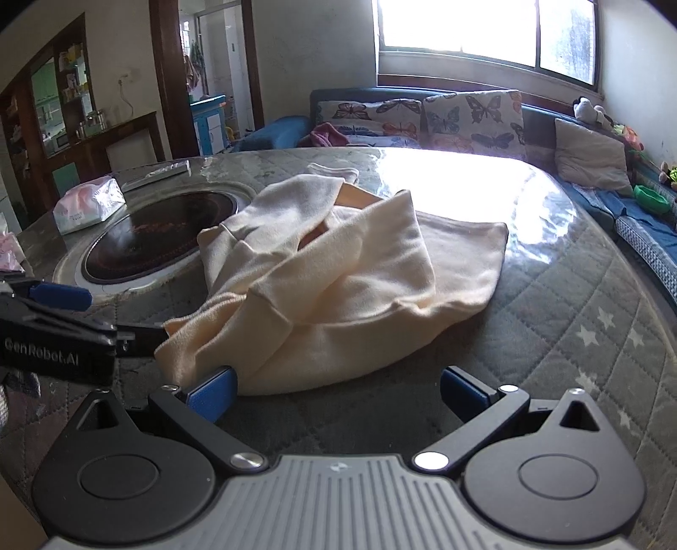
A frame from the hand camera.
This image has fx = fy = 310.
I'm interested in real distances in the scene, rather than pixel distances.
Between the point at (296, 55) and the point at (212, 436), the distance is 2152mm.
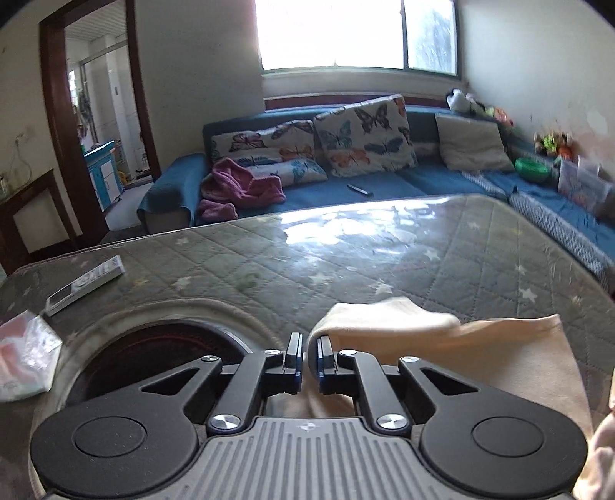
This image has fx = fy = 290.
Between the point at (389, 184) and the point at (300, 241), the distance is 1187mm.
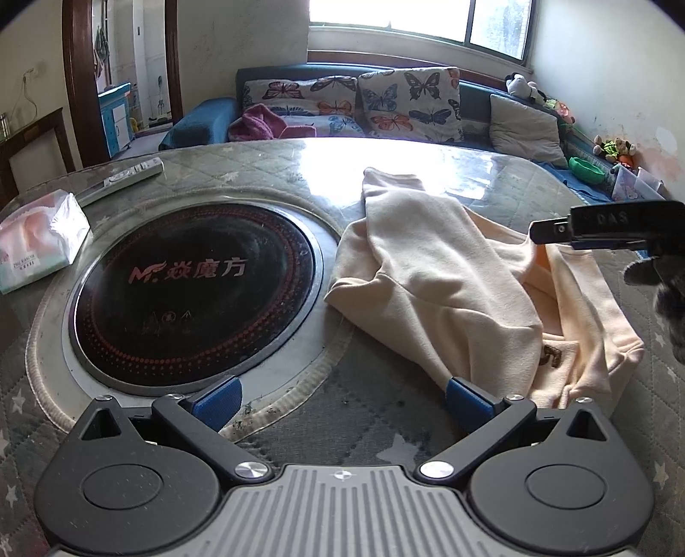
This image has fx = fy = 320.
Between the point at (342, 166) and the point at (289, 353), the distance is 300mm.
